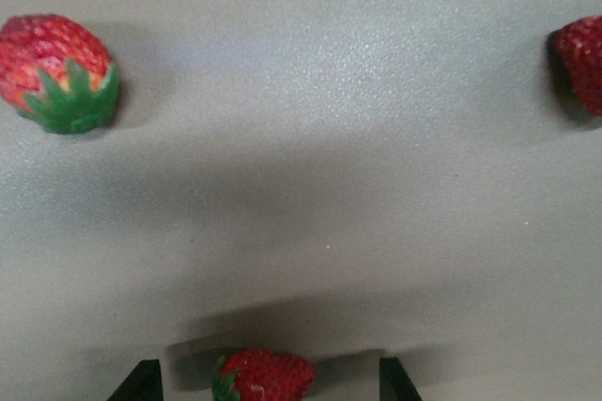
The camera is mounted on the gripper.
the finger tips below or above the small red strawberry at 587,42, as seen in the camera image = below
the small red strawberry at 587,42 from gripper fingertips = 156 mm
